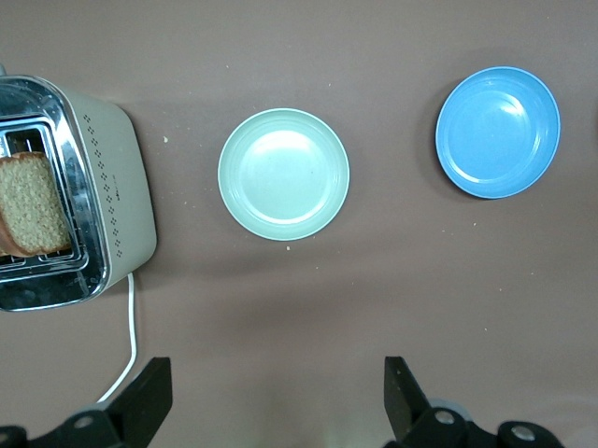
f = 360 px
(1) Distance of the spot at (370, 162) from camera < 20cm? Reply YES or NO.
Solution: NO
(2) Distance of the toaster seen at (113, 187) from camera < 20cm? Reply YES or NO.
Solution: NO
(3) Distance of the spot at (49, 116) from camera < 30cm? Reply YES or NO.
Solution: NO
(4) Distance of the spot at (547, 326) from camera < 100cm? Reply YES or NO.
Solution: YES
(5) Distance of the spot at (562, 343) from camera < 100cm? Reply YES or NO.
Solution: YES
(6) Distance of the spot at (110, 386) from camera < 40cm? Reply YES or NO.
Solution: NO
